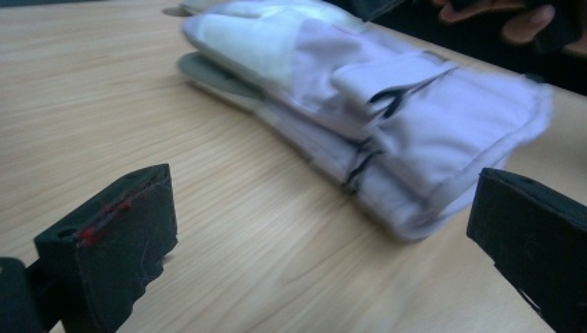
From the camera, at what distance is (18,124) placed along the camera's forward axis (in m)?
0.201

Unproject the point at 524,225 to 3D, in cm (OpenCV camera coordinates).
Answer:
(5.4, 1.4, 7.0)

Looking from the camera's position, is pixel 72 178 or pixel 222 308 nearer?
pixel 222 308

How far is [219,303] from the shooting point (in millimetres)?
128

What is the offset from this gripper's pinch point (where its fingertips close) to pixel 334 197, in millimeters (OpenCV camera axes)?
(15, 11, 69)

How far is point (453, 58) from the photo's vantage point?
15.79 inches

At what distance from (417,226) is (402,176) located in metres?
0.026

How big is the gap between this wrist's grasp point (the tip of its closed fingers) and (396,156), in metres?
0.061

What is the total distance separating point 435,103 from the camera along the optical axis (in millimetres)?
164

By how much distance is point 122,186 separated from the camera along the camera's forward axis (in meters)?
0.073

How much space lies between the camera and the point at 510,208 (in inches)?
2.89

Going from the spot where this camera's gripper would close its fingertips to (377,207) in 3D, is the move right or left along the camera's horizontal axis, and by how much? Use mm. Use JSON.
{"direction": "right", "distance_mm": 35}

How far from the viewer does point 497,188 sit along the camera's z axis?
77 mm

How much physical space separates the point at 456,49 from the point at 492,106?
331 millimetres

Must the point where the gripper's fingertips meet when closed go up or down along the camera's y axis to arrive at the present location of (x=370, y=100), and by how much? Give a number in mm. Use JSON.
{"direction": "up", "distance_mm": 41}

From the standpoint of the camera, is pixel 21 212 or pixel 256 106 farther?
pixel 256 106

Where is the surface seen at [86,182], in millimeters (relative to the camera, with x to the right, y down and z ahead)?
(-118, 9, 170)

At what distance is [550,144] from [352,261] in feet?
0.761

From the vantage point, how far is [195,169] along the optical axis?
0.188m

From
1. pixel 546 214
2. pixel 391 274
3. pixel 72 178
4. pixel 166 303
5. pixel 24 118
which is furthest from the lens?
pixel 24 118

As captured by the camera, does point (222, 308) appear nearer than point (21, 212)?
Yes

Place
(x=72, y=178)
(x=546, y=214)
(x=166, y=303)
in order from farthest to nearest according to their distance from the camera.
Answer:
1. (x=72, y=178)
2. (x=166, y=303)
3. (x=546, y=214)

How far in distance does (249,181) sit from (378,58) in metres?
0.110

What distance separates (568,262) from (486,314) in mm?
96

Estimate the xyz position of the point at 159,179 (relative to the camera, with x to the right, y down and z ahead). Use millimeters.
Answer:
(-36, 3, 81)

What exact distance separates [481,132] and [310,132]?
0.098 m

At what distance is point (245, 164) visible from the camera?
0.197 m
